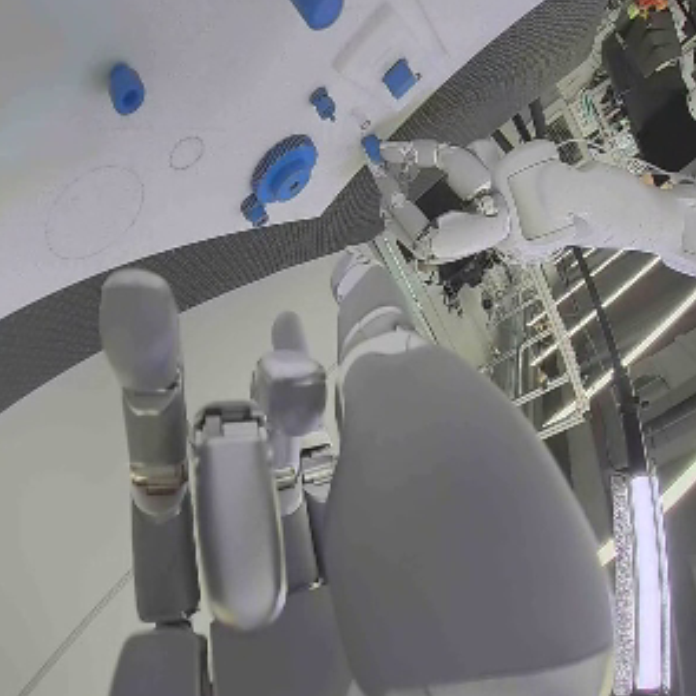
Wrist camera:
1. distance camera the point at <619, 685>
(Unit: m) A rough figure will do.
The depth is 0.28 metres.
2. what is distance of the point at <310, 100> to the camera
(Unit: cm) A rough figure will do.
I'd estimate 22 centimetres.
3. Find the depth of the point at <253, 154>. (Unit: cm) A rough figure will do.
I'd say 23 centimetres.
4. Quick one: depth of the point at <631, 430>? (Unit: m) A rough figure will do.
I'd say 0.51 metres.
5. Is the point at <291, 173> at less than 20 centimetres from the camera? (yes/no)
no
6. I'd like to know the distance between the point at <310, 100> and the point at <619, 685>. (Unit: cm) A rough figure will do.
76 centimetres or so.
